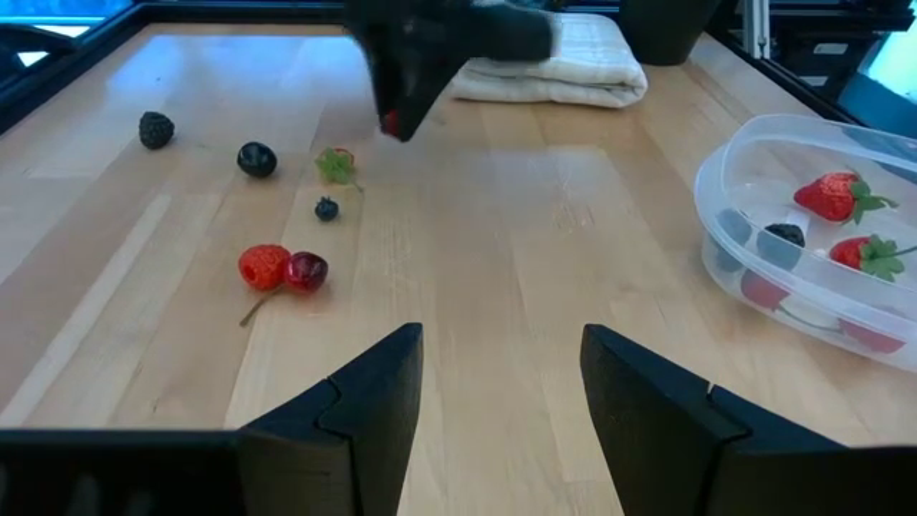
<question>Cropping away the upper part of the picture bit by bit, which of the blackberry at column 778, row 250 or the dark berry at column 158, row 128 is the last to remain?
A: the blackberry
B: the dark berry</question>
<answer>A</answer>
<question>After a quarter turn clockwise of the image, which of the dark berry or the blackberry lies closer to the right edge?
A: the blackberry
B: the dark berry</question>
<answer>B</answer>
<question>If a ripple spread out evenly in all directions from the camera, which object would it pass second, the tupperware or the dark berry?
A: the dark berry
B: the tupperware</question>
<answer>A</answer>
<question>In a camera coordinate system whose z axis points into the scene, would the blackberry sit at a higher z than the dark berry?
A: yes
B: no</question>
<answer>B</answer>
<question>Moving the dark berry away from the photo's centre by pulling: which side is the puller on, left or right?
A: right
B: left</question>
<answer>B</answer>
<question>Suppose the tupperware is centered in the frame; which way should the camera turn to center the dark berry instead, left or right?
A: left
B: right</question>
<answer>A</answer>
